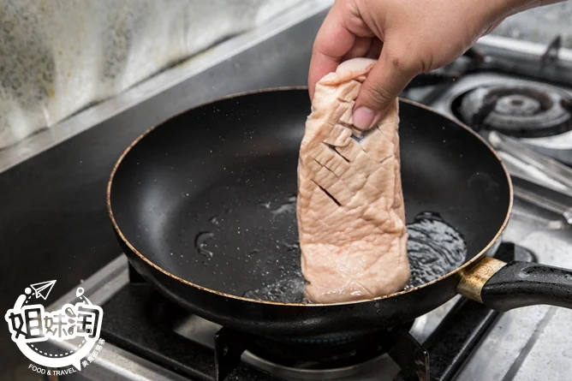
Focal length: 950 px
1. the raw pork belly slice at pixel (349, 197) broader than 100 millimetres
no
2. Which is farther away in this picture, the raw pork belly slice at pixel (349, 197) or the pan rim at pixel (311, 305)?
the raw pork belly slice
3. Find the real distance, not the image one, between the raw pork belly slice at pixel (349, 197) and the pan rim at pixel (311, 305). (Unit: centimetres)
12.6 centimetres
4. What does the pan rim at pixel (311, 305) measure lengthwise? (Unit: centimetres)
26.1 centimetres
